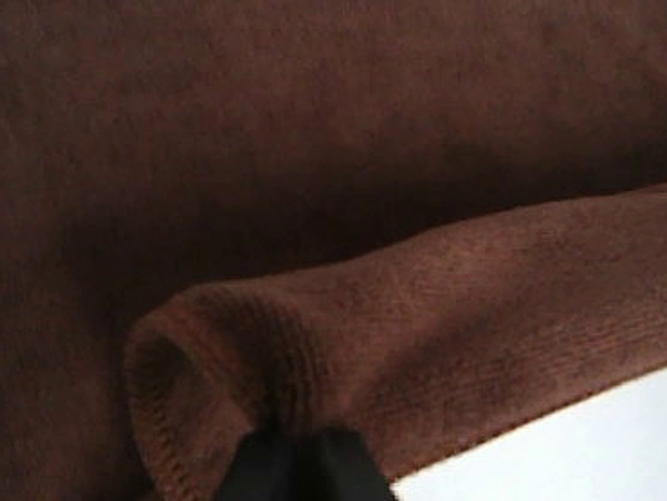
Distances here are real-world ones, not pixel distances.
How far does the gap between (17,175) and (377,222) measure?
0.103 m

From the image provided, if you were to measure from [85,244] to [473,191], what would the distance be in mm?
127

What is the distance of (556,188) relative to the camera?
301 millimetres

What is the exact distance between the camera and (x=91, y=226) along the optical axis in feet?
0.659

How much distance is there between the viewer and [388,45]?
0.259 meters

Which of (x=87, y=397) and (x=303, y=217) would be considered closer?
(x=87, y=397)

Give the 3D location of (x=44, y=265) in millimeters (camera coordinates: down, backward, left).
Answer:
(3, -193, 64)

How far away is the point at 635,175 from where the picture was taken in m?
0.328

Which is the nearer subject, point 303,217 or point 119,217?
point 119,217

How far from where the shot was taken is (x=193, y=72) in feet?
0.719

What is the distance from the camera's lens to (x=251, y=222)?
22.9 cm

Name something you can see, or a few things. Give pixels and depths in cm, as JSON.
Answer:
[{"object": "towel", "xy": [260, 139], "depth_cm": 23.0}]

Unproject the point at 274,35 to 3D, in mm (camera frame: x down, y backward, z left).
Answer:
(-57, -234, 15)

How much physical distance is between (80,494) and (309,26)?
0.133m

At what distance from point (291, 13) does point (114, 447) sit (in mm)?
121

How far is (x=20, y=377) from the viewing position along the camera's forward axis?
0.188 m

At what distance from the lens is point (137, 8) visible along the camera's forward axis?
0.210 metres
